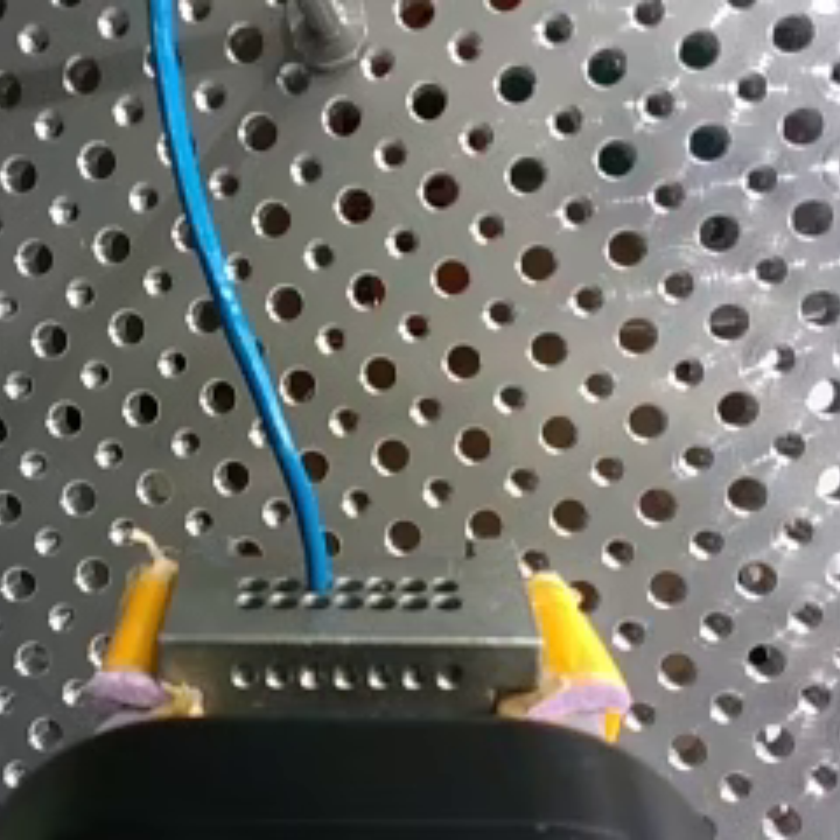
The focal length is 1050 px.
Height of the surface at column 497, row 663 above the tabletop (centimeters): 14.1
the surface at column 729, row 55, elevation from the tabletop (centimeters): 0.0
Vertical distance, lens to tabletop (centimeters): 24.7
